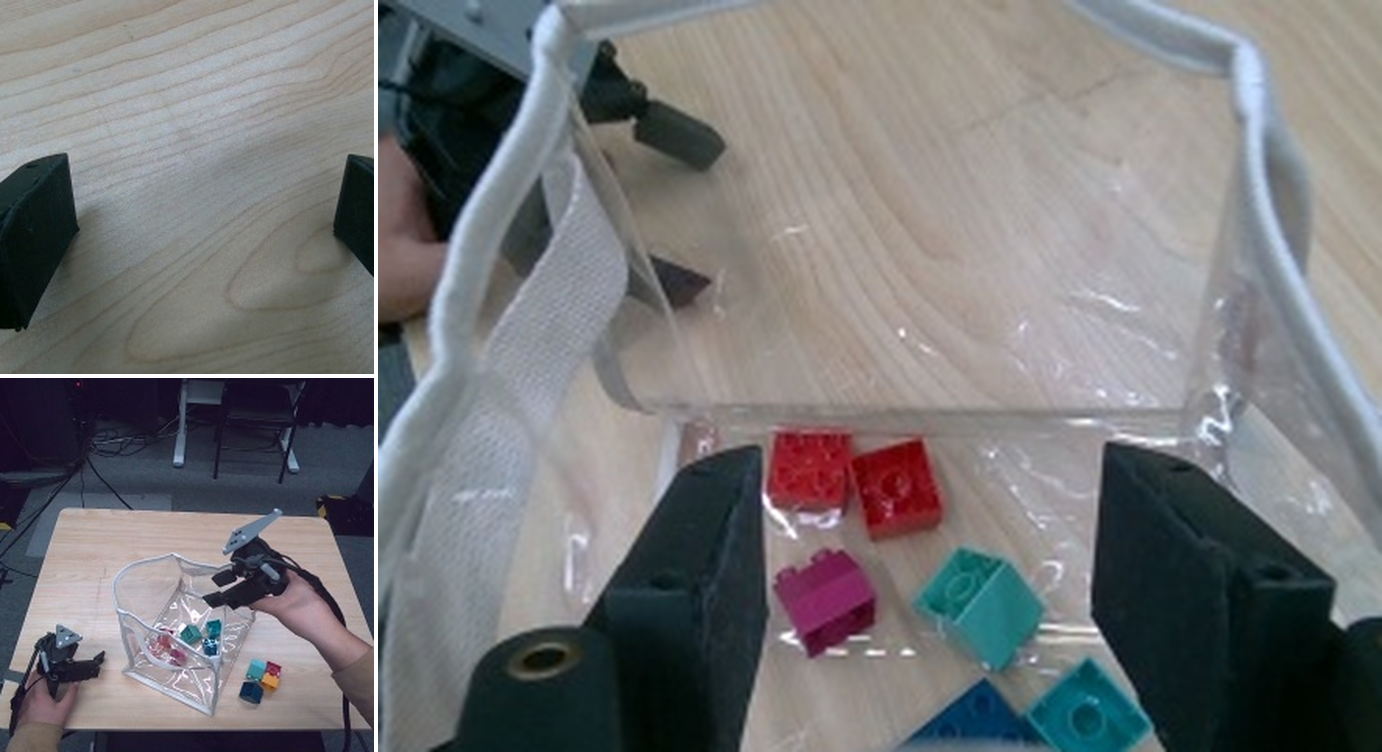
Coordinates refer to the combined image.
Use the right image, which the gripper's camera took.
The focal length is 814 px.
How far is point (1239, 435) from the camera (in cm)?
33.9
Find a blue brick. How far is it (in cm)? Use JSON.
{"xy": [973, 721], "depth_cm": 30.0}
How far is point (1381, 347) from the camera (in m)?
0.349
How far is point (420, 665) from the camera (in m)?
0.174
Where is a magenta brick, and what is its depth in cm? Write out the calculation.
Pixel: (824, 601)
Edges: (792, 617), (864, 579)
Size in pixels = sqrt((864 - 792)^2 + (617 - 579)^2) = 81 px
Physical size: about 3.0 cm
Distance from the camera = focal length * physical size / size in pixels = 814 * 3.0 / 81 = 30.1 cm
